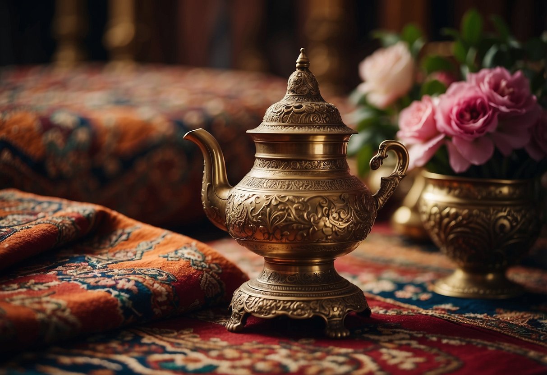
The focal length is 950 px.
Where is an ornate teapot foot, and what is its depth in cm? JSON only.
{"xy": [298, 297], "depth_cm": 81.4}
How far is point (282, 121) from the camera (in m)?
0.817
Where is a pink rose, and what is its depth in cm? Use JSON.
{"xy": [466, 125], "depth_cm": 93.0}
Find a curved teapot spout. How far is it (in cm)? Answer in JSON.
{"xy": [212, 177], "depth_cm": 86.7}
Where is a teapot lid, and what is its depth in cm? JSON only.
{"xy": [302, 108], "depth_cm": 81.7}
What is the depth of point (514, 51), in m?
1.031
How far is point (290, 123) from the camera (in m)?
0.814
